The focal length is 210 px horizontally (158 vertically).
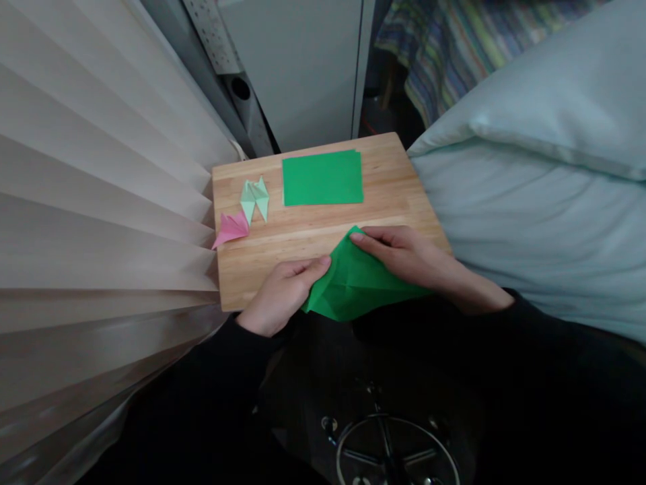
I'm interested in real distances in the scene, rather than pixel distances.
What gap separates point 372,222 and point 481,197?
164 mm

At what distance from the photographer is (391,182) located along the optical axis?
41.5cm

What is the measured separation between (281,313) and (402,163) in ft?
1.35

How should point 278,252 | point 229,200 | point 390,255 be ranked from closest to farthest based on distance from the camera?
point 390,255 < point 278,252 < point 229,200

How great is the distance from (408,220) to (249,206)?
29.7 cm

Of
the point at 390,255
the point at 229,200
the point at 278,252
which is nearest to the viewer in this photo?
the point at 390,255

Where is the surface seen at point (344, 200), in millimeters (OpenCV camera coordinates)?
(39, -104, 406)

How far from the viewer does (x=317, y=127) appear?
637mm

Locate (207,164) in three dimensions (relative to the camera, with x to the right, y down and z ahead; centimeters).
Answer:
(-25.8, -23.0, 45.8)

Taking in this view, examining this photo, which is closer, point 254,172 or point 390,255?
point 390,255

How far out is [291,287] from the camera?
21.1cm

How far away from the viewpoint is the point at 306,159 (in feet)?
1.44

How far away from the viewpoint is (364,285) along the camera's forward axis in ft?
0.89

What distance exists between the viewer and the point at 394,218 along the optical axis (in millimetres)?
388

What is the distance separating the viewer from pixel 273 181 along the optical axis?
43.0cm

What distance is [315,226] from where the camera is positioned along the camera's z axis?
0.39 m

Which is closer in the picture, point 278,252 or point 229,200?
point 278,252

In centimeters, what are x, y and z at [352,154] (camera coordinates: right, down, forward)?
(5.8, -23.5, 43.9)

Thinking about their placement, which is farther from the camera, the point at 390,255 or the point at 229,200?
the point at 229,200

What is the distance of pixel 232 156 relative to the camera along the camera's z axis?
0.57m

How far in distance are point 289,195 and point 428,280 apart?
0.32m

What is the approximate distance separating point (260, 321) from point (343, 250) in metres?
0.14

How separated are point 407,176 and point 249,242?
33.6 cm
